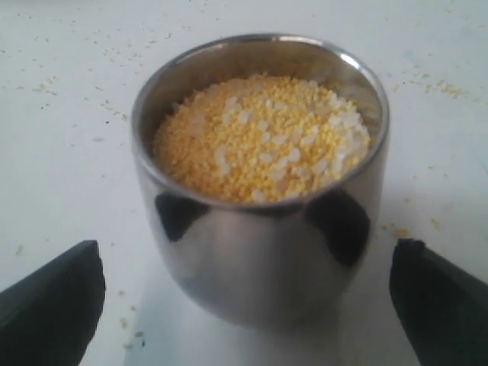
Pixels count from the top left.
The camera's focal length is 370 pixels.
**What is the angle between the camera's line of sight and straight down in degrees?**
about 40°

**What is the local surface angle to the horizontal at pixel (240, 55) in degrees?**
about 68°

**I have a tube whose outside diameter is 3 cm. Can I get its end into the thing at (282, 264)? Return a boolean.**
true

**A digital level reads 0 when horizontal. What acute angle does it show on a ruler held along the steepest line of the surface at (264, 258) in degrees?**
about 84°

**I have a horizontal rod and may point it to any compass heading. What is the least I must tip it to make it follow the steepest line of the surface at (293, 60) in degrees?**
about 78°

